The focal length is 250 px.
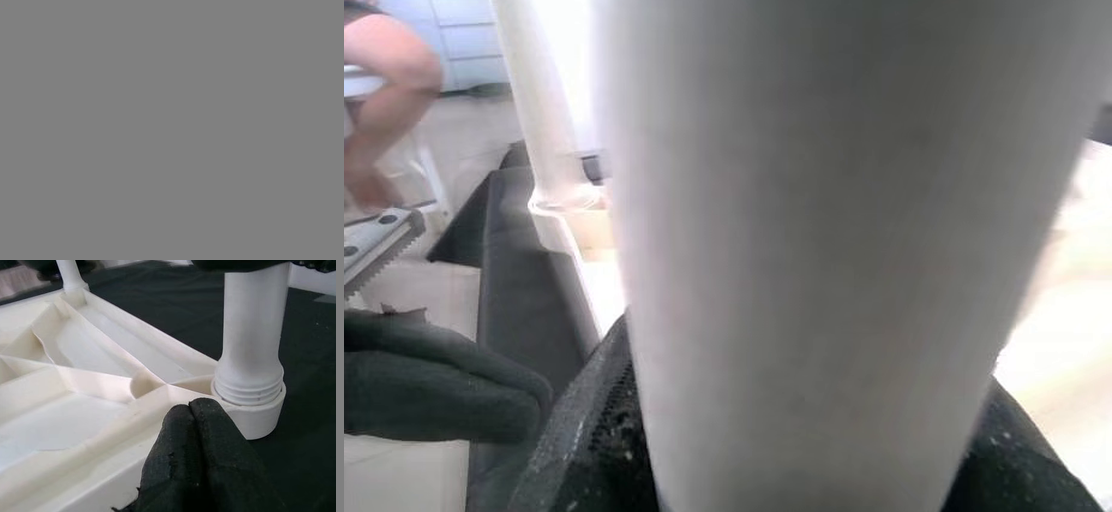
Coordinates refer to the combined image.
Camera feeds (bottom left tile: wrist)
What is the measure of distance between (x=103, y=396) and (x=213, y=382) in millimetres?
121

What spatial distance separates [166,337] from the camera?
0.965 feet

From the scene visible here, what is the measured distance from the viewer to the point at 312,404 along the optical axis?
231mm

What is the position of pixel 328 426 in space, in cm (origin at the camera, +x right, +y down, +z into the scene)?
(13.9, 3.5, 20.7)

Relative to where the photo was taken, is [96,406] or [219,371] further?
[96,406]

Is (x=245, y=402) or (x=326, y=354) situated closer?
(x=245, y=402)

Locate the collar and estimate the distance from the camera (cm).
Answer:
[249, 393], 18.4 cm

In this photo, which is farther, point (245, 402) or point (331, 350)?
point (331, 350)

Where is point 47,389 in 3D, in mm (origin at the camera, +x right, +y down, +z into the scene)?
(-131, 4, 271)

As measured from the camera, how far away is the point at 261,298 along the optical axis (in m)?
0.146

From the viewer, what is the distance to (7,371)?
11.54 inches

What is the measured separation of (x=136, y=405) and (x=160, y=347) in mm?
133

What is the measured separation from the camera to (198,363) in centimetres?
24.9

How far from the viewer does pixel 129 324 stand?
0.375 m

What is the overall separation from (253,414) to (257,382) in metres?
0.026

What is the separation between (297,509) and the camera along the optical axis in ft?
0.525

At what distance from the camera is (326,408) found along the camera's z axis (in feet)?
0.738

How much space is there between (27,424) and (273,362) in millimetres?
236
